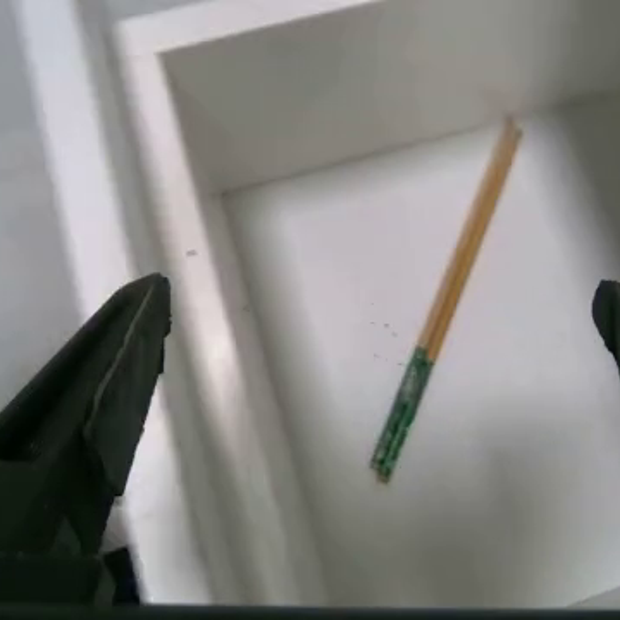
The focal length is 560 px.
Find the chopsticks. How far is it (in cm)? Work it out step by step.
Position in the image: (446, 302)
Endpoints: (377, 477), (516, 124)
Apparent size = sqrt((516 - 377)**2 + (477 - 124)**2) = 379 px
True size ~ 24.6 cm
Depth = focal length * true size / apparent size = 560 * 24.6 / 379 = 36.3 cm
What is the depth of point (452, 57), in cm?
28.3
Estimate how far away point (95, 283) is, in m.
0.170
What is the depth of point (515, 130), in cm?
37.2
